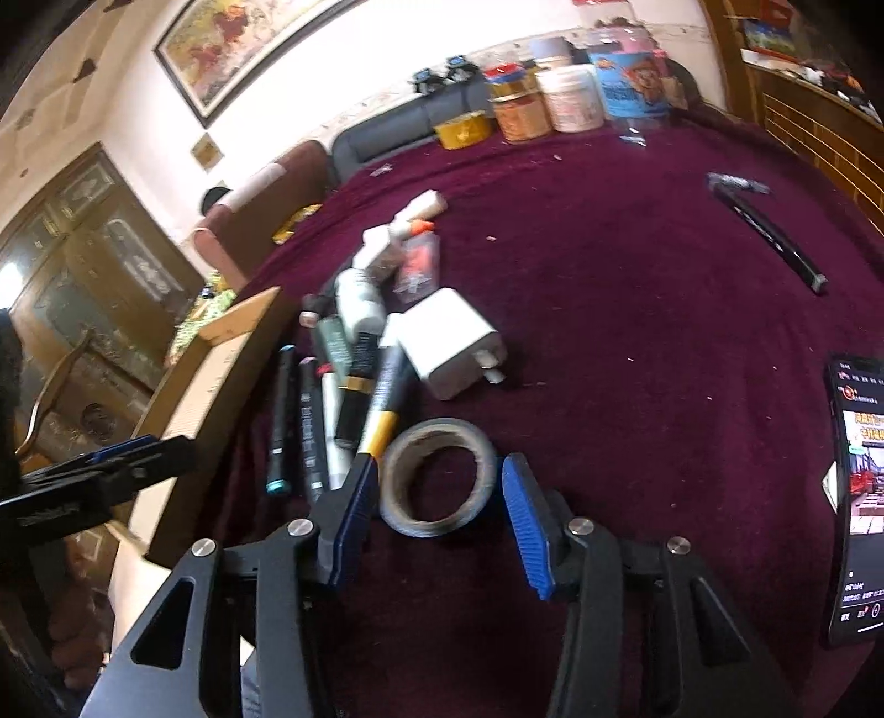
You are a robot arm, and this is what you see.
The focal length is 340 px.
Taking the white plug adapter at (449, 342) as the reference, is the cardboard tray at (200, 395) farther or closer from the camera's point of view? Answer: Farther.
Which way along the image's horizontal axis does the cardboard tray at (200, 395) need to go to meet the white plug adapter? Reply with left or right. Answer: Right.
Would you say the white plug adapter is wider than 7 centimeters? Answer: Nope.
